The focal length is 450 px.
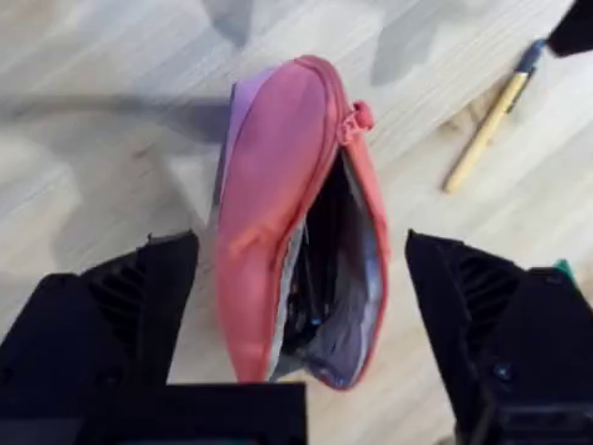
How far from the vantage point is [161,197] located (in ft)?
1.054

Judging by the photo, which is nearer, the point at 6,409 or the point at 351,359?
the point at 6,409

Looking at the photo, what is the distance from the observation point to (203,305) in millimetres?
353

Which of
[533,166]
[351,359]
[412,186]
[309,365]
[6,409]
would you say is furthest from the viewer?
[533,166]

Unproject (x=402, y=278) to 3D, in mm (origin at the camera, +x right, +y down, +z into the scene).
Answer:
(94, 50, 401)

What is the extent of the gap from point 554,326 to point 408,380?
33.8 centimetres

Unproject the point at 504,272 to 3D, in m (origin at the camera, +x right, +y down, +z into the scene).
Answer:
(0.069, 0.017, 0.149)

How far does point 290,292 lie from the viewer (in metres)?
0.337

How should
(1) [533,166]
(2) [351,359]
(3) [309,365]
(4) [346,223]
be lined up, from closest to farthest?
(4) [346,223], (2) [351,359], (3) [309,365], (1) [533,166]

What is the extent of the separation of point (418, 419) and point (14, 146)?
0.424m

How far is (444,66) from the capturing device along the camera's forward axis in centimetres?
35.7

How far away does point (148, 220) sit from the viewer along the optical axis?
323mm

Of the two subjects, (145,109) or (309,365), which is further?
(309,365)

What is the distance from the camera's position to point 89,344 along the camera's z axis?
12.1 cm

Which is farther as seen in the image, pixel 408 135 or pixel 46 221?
pixel 408 135

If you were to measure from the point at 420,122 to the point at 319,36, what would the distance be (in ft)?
0.354

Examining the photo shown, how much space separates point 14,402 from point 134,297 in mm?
46

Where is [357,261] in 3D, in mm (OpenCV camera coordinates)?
(38, 24, 285)

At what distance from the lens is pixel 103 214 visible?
313 millimetres

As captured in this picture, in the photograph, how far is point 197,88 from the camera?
308mm

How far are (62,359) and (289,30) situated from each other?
267 millimetres

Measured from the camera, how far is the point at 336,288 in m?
0.333

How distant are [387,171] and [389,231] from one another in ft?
0.173
